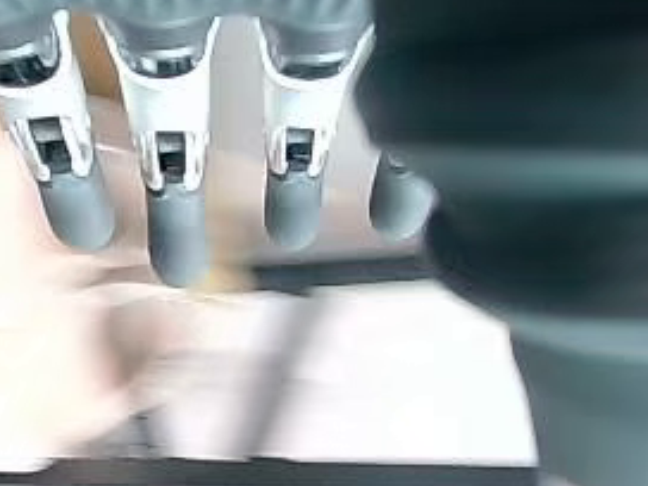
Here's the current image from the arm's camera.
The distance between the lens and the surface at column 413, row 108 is 2.6in.
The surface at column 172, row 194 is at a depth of 6.0in.
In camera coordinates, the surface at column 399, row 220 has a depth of 6.1in.
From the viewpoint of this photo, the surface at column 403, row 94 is 2.7in away.
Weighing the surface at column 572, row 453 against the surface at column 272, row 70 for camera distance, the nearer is the surface at column 572, row 453.
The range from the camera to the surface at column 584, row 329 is 2.8in.
